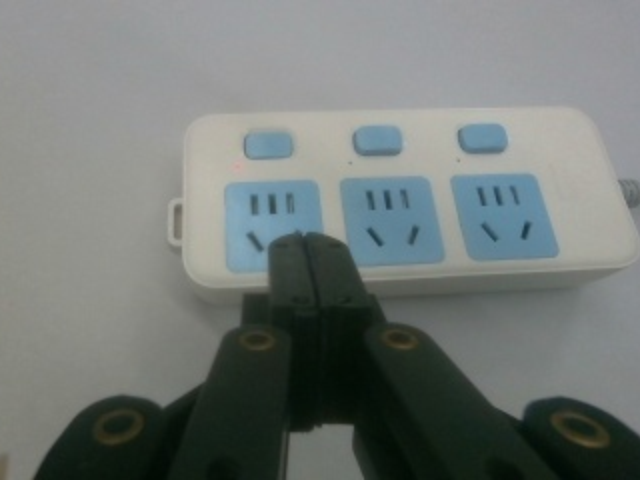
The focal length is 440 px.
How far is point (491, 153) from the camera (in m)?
0.17
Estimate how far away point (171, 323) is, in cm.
16.9
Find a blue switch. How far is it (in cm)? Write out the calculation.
Position in the image: (483, 137)
Edges: (459, 139), (507, 139)
Apparent span = 507 - 459 = 48 px
Real span ≈ 1.9 cm
Depth = focal length * real span / apparent span = 440 * 1.9 / 48 = 17.4 cm
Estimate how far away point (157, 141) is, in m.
0.20
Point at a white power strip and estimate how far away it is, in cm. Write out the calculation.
Position in the image: (467, 197)
Edges: (171, 210), (621, 194)
Apparent span = sqrt((621 - 171)^2 + (210 - 194)^2) = 450 px
Real span ≈ 17.6 cm
Depth = focal length * real span / apparent span = 440 * 17.6 / 450 = 17.2 cm
